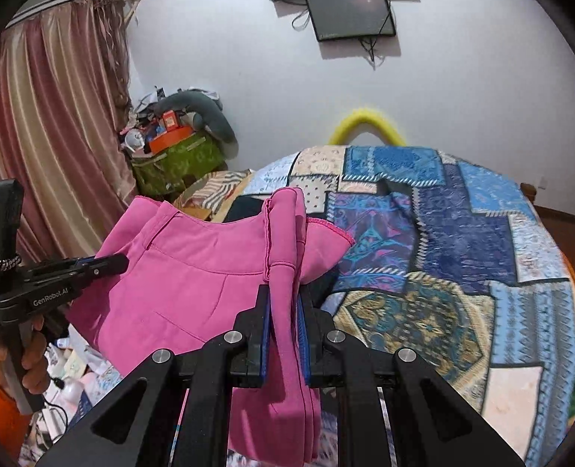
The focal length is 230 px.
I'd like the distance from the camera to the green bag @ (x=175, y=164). 1.22 meters.
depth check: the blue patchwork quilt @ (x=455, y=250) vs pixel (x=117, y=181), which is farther Pixel (x=117, y=181).
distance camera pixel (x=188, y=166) 1.27 meters.
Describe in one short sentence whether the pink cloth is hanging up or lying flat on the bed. The pink cloth is hanging up in the air in front of the bed.
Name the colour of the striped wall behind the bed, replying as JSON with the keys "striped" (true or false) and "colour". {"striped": false, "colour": "white"}
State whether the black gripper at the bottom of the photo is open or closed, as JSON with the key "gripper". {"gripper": "open"}
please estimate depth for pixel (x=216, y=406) 0.04 meters.
